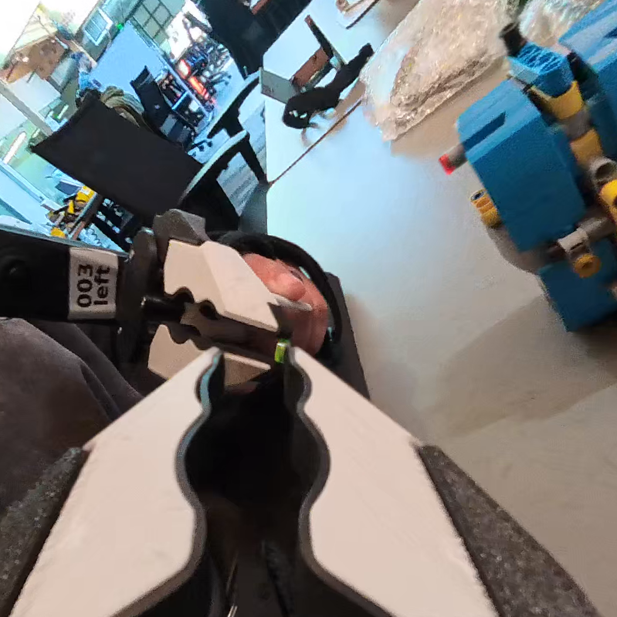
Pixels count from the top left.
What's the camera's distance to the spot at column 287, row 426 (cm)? 30.0 cm
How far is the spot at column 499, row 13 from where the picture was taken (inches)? 19.2 in
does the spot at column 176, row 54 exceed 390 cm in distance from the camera yes
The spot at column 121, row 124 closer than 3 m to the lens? yes
